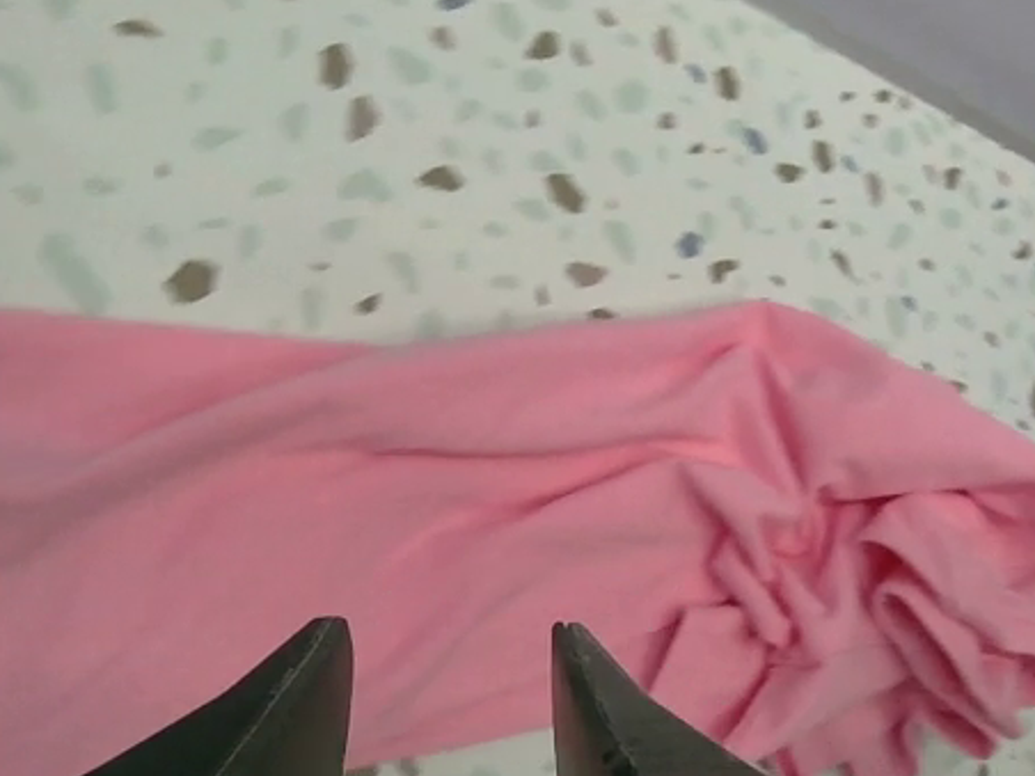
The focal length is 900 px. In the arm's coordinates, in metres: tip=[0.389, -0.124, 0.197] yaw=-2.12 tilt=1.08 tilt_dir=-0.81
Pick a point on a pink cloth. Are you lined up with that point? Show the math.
Pink cloth: pixel (820, 555)
Going straight down, the gripper lands at: (233, 645)
Gap right in the picture ≈ 0.262 m
Gap up in the picture ≈ 0.044 m
Picture right, in the arm's axes = (cos(yaw), sin(yaw)) = (cos(-2.12), sin(-2.12)) = (-0.522, -0.853)
Picture up, in the arm's axes = (-sin(yaw), cos(yaw)) = (0.853, -0.522)
Move = gap right * picture right + gap up * picture up = 0.262 * (-0.522, -0.853) + 0.044 * (0.853, -0.522) = (-0.099, -0.246) m
Target = tip + move = (0.389, -0.124) + (-0.099, -0.246) = (0.290, -0.370) m
Distance to move = sqrt((-0.099)^2 + (-0.246)^2) = 0.265 m
Lined up (within 0.02 m)? 0.265 >= 0.02, so no
